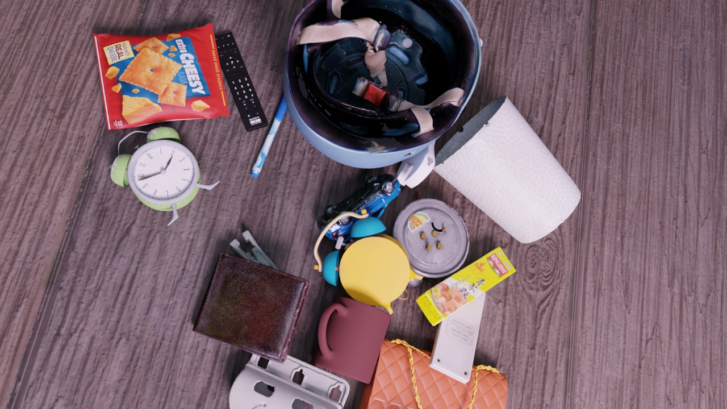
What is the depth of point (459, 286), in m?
0.659
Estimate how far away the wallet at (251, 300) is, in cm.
60.5
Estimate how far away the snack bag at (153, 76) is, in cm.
65.7
